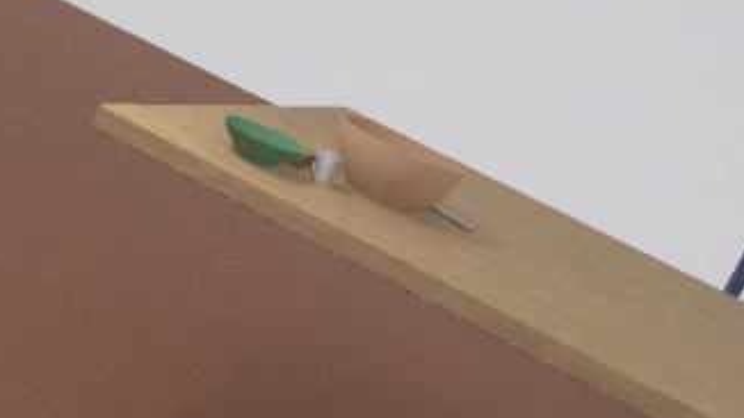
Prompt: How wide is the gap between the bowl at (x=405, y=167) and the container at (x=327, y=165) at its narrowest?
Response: 2 centimeters

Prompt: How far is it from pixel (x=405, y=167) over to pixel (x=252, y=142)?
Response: 20 centimeters

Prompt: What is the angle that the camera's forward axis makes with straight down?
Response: 78 degrees

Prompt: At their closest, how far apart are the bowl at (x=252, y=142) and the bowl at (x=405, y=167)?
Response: 7 centimeters

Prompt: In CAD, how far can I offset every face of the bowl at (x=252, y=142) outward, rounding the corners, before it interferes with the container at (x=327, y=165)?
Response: 2 centimeters

